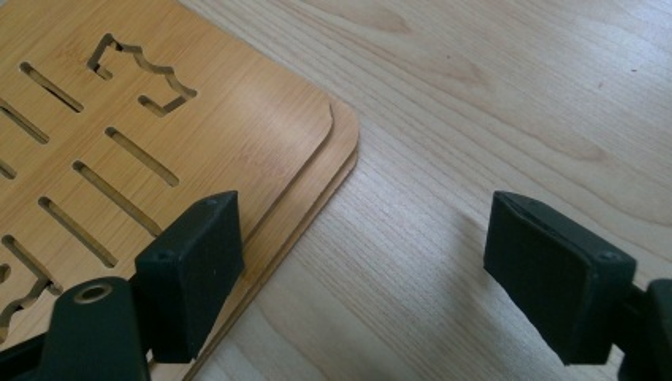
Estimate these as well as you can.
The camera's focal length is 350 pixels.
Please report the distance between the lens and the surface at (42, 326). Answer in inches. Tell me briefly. The surface at (42, 326) sits 4 inches from the camera.
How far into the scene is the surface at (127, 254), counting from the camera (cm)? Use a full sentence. The surface at (127, 254) lies at roughly 10 centimetres from the camera.
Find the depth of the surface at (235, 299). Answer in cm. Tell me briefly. The surface at (235, 299) is at a depth of 10 centimetres.
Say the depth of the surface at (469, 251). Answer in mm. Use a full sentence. Relative to the camera, the surface at (469, 251) sits at a depth of 109 millimetres.
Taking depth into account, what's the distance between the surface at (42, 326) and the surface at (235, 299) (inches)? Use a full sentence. The direct distance between the surface at (42, 326) and the surface at (235, 299) works out to 2 inches.
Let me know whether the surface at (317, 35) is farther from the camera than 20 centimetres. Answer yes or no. no
